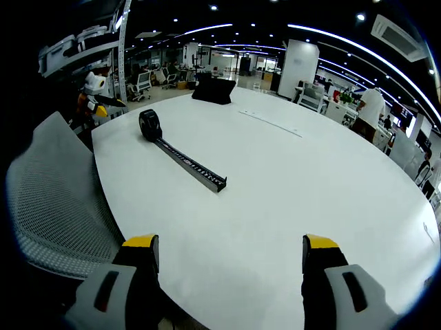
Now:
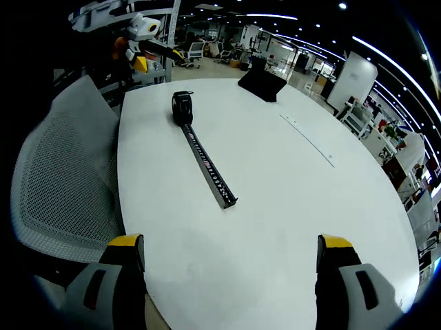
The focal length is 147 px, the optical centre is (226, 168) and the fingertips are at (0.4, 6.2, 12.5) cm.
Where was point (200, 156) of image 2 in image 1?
[180, 158]
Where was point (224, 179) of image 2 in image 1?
[207, 168]
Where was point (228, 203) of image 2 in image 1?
[219, 186]
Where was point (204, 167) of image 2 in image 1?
[186, 165]
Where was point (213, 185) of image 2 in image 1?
[199, 176]
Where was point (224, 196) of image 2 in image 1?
[214, 180]
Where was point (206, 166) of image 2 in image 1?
[187, 163]
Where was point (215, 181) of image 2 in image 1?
[200, 172]
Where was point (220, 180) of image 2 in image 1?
[204, 170]
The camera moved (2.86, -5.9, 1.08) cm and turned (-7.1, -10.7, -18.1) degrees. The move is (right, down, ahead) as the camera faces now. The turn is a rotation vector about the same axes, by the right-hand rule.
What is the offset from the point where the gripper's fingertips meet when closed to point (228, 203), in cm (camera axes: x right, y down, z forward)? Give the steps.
In image 1: (219, 186)
Lens distortion: small
Without the rotation = (219, 186) rotated by (7.1, 10.7, 18.1) degrees = (244, 169)
Disparity in y = 169 - 203 = -34 px
Pixels from centre = 169 - 168 = 1 px
Depth = (focal length × move down - pixels from centre × move ahead) / disparity = (147 × (-5.9) - 1 × 1.08) / (-34) = (-867.3 - 1.08) / (-34) = -868.38 / (-34) = 25.5 cm
Right of the camera = (x - centre x) × depth / focal length = (228 - 226) × 25.5 / 147 = 0.3 cm
Down from the camera = (y - centre y) × depth / focal length = (203 - 168) × 25.5 / 147 = 6.1 cm
From the fingertips = (right, down, depth) - fingertips = (0.3, 6.1, 25.5) - (0.4, 6.2, 12.5) = (-0.1, -0.1, 13.0) cm
Between the fingers? no
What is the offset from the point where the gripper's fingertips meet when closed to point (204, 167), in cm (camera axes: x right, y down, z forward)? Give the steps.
In image 1: (186, 165)
Lens distortion: small
Without the rotation = (186, 165) rotated by (7.1, 10.7, 18.1) degrees = (219, 139)
Disparity in y = 139 - 167 = -28 px
Pixels from centre = 139 - 168 = -29 px
Depth = (focal length × move down - pixels from centre × move ahead) / disparity = (147 × (-5.9) - (-29) × 1.08) / (-28) = (-867.3 - (-31.32)) / (-28) = -835.98 / (-28) = 29.9 cm
Right of the camera = (x - centre x) × depth / focal length = (204 - 226) × 29.9 / 147 = -4.5 cm
Down from the camera = (y - centre y) × depth / focal length = (167 - 168) × 29.9 / 147 = -0.2 cm
From the fingertips = (right, down, depth) - fingertips = (-4.5, -0.2, 29.9) - (0.4, 6.2, 12.5) = (-4.9, -6.4, 17.4) cm
Between the fingers? no
